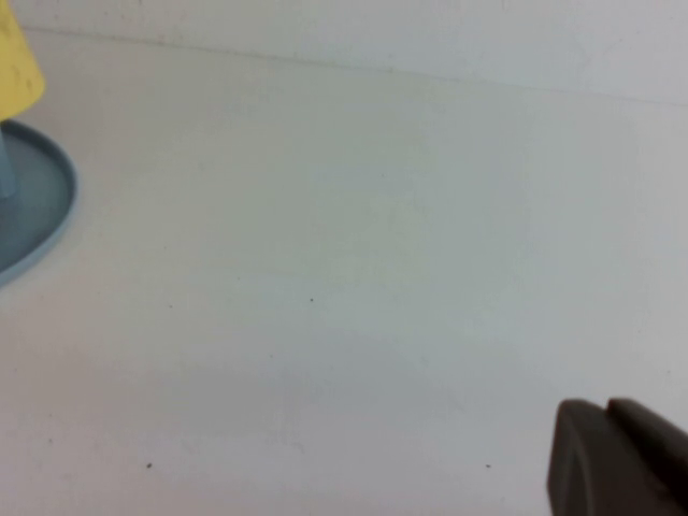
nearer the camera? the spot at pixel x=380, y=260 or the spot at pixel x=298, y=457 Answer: The spot at pixel x=298, y=457
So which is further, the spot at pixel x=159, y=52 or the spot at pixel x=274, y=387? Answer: The spot at pixel x=159, y=52
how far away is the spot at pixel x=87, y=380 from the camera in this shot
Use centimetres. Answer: About 28.5 centimeters
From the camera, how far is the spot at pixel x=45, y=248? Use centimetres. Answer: About 34.0 centimeters
